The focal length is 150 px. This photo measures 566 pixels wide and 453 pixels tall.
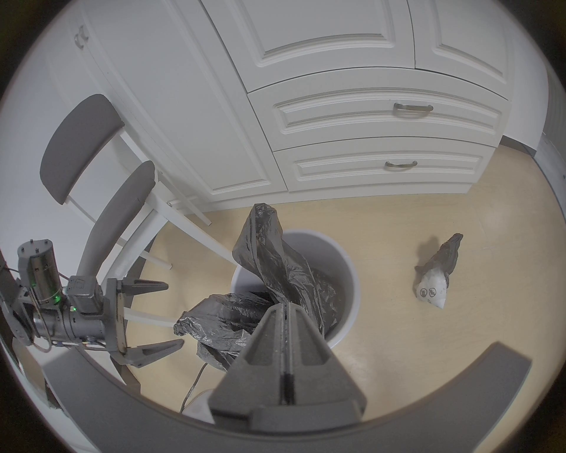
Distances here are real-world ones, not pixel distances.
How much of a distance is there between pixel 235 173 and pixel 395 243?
611 mm

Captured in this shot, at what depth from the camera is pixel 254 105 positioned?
317 mm

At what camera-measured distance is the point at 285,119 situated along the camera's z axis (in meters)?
0.345

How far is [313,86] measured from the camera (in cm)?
26.3

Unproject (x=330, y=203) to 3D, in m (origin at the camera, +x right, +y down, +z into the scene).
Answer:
(0.192, -0.092, 0.595)

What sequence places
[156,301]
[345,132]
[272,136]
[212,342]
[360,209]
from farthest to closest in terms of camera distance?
[156,301], [360,209], [272,136], [345,132], [212,342]

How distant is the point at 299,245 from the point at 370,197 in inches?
16.46

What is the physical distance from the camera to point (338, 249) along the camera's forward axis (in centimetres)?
25.2

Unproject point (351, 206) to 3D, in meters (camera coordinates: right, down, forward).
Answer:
(0.266, -0.080, 0.558)

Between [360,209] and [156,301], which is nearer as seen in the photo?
[360,209]

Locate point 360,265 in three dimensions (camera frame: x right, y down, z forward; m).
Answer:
(0.245, 0.120, 0.443)

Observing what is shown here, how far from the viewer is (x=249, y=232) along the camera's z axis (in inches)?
7.63

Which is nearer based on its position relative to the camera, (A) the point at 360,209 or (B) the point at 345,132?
(B) the point at 345,132

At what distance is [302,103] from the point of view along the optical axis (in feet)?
0.995

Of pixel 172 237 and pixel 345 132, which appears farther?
pixel 172 237

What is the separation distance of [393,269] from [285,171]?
1.544ft

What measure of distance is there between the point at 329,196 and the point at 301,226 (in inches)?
6.54

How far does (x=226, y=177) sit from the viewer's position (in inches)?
21.91

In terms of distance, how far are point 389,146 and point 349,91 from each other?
0.646 ft

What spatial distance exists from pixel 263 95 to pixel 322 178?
314mm

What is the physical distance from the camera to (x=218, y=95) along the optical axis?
0.294 meters

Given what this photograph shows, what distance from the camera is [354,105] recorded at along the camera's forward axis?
0.282m

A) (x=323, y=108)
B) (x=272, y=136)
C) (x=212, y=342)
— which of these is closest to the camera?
(x=212, y=342)
